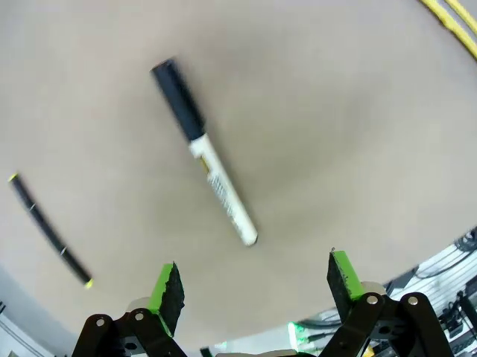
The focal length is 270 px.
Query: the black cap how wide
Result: 14 mm
